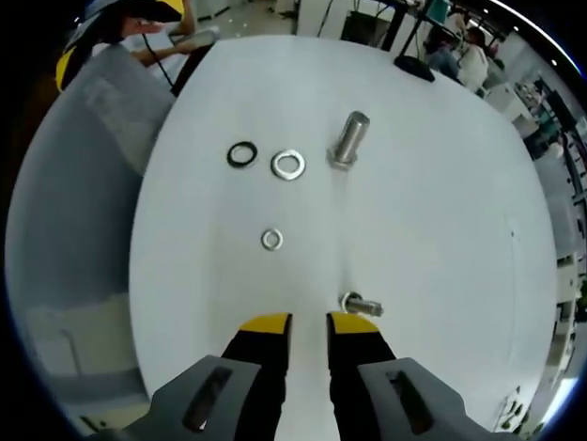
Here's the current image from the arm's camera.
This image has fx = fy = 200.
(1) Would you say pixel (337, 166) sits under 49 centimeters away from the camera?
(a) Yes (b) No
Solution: (a)
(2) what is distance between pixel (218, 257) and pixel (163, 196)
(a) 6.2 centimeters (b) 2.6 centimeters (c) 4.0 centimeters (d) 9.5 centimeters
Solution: (d)
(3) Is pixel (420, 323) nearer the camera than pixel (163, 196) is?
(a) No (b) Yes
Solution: (b)
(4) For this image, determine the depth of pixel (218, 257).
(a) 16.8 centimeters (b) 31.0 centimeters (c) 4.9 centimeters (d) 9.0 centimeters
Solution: (a)
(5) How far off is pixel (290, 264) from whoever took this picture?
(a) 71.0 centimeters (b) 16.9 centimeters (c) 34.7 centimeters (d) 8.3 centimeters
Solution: (b)
